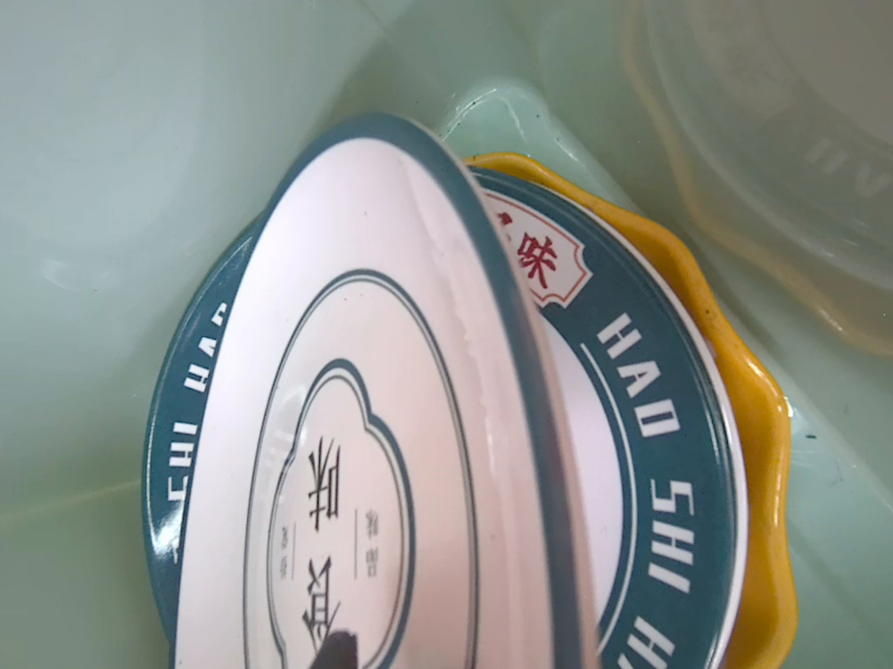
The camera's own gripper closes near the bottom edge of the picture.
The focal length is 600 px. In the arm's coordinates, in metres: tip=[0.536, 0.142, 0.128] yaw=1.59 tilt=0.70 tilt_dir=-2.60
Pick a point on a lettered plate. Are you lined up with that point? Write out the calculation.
Lettered plate: at (364, 488)
Where the gripper would land if lowered straight down: (427, 662)
Offset right in the image ≈ -0.023 m
Offset up in the image ≈ 0.021 m
Image right, in the arm's axes = (cos(yaw), sin(yaw)) = (cos(1.59), sin(1.59)) = (-0.019, 1.000)
Image up, in the arm's axes = (-sin(yaw), cos(yaw)) = (-1.000, -0.019)
Move = offset right · image right + offset up · image up = -0.023 · (-0.019, 1.000) + 0.021 · (-1.000, -0.019) = (-0.021, -0.023) m
New position = tip + move = (0.536, 0.142) + (-0.021, -0.023) = (0.515, 0.119) m
Length of the move = √((-0.021)² + (-0.023)²) = 0.031 m
Lined up (within 0.02 m)? 0.031 ≥ 0.02, so no
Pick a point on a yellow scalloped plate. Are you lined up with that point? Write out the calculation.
Yellow scalloped plate: at (762, 637)
Where the gripper would land if lowered straight down: (427, 662)
Offset right in the image ≈ 0.055 m
Offset up in the image ≈ -0.016 m, ignoring height (the point only appears above the landing spot because of the viewpoint)
Image right, in the arm's axes = (cos(yaw), sin(yaw)) = (cos(1.59), sin(1.59)) = (-0.019, 1.000)
Image up, in the arm's axes = (-sin(yaw), cos(yaw)) = (-1.000, -0.019)
Move = offset right · image right + offset up · image up = 0.055 · (-0.019, 1.000) + (-0.016) · (-1.000, -0.019) = (0.015, 0.055) m
New position = tip + move = (0.536, 0.142) + (0.015, 0.055) = (0.551, 0.197) m
Length of the move = √(0.015² + 0.055²) = 0.057 m
Lined up (within 0.02 m)? 0.057 ≥ 0.02, so no
